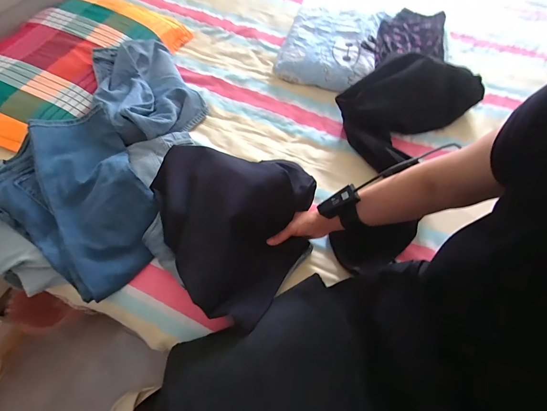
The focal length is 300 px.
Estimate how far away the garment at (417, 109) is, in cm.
76.8
